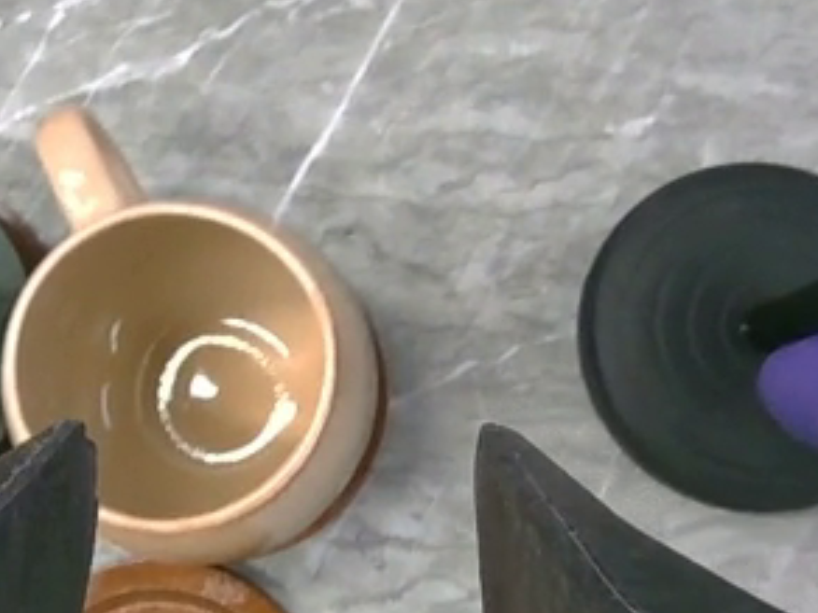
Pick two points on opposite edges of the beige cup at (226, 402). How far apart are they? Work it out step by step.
Real size ~ 10.1 cm
Endpoints: (28, 284), (355, 480)
Size in pixels = sqrt((355 - 28)**2 + (480 - 284)**2) = 381 px
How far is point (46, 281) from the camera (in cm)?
28.4
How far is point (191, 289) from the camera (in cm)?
34.0
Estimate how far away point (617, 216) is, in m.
0.376
